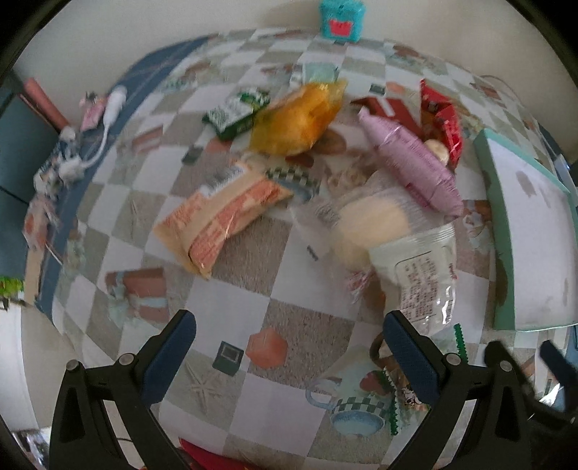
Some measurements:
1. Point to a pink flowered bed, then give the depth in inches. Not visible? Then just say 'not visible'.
not visible
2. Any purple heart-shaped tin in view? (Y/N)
N
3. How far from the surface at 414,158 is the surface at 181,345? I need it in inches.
7.0 inches
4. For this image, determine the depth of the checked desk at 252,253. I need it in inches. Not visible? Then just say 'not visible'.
6.9 inches
